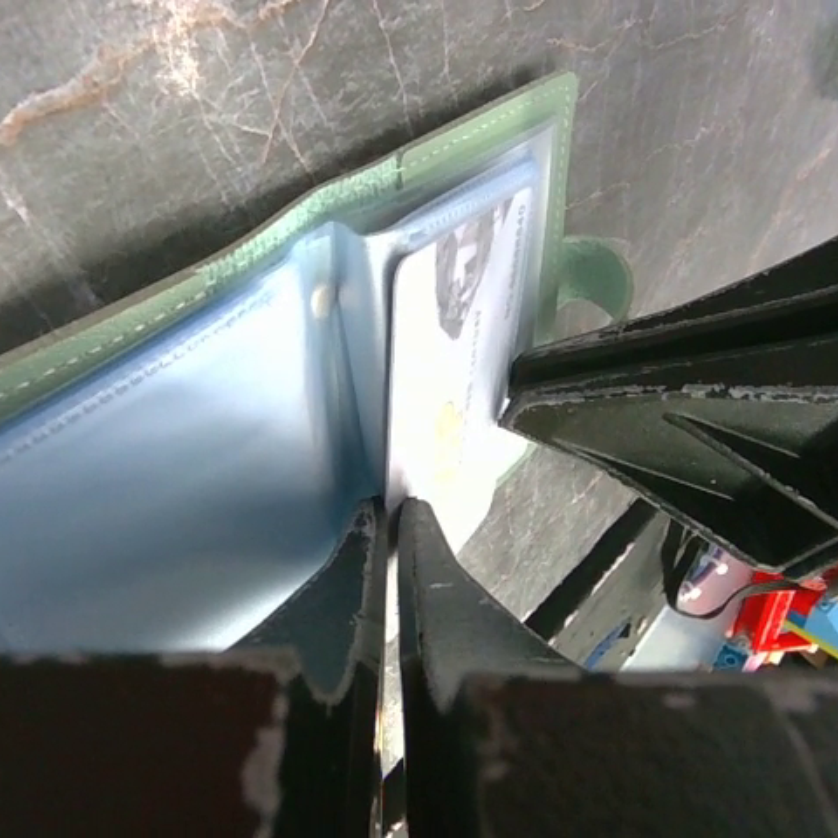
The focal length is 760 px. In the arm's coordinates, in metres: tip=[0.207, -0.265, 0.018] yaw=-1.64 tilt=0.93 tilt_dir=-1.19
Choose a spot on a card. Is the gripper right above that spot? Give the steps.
Card: pixel (461, 278)
Spot straight below the gripper: (341, 488)
Gap right in the image: about 0.032 m
Gap up in the image: about 0.037 m
Image right, in the arm's axes = (cos(yaw), sin(yaw)) = (cos(-1.64), sin(-1.64)) = (-0.069, -0.998)
Image up, in the arm's axes = (-sin(yaw), cos(yaw)) = (0.998, -0.069)
Move = gap right * image right + gap up * image up = 0.032 * (-0.069, -0.998) + 0.037 * (0.998, -0.069) = (0.035, -0.034) m
Goal = tip + move = (0.207, -0.265) + (0.035, -0.034) = (0.242, -0.299) m
Length of the move = sqrt(0.035^2 + (-0.034)^2) = 0.049 m
Lined up (within 0.02 m)? 0.049 >= 0.02, so no
